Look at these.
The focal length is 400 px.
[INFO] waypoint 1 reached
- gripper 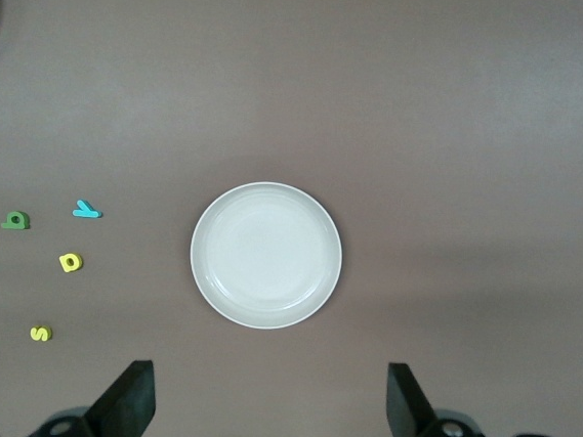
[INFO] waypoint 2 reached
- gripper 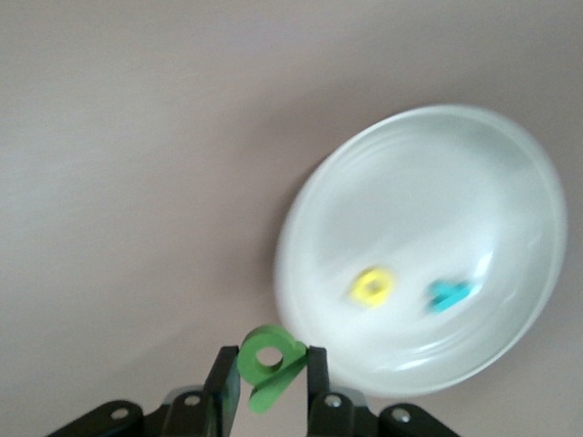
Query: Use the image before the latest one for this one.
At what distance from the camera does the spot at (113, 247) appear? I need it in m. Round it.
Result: 0.55 metres.
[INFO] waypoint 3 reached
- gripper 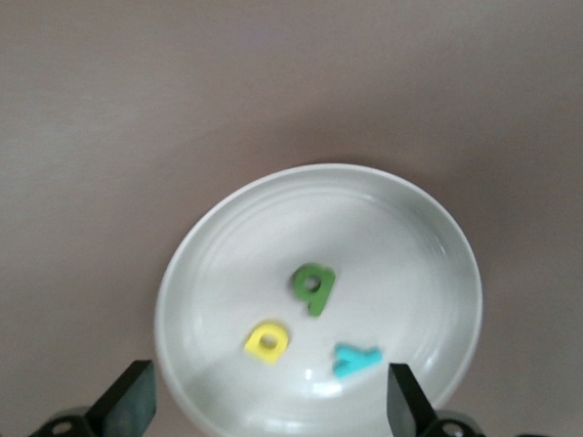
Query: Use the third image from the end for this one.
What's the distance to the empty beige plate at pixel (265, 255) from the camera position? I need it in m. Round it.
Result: 0.54 metres.
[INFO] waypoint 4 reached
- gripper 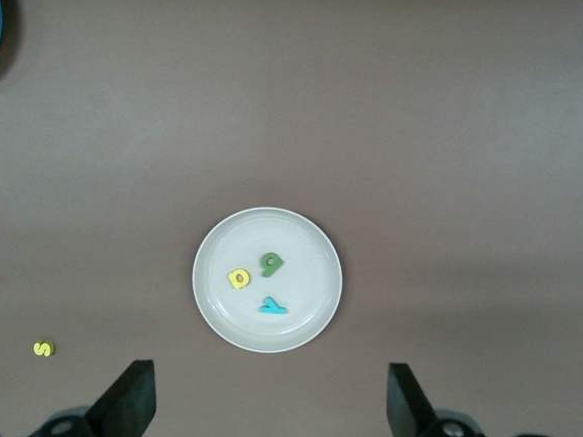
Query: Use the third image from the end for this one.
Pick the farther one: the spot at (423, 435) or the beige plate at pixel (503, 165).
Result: The beige plate at pixel (503, 165).
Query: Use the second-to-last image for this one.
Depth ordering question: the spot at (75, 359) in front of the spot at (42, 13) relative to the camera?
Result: Nope.
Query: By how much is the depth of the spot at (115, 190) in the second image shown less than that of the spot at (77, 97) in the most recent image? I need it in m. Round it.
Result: 0.29 metres.
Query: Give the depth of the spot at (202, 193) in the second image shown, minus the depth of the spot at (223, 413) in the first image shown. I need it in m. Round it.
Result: -0.33 metres.
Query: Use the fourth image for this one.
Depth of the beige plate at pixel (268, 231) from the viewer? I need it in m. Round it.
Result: 0.53 metres.
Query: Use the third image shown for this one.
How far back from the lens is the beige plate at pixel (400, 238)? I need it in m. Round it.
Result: 0.25 metres.
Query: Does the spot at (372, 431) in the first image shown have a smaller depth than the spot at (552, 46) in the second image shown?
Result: Nope.
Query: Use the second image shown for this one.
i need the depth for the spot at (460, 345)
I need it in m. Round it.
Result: 0.30 metres.
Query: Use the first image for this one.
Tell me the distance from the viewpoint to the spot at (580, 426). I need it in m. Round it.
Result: 0.57 metres.
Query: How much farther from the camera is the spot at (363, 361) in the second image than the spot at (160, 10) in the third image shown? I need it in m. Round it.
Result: 0.07 metres.
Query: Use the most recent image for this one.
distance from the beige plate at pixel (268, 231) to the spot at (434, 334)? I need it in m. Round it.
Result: 0.27 metres.
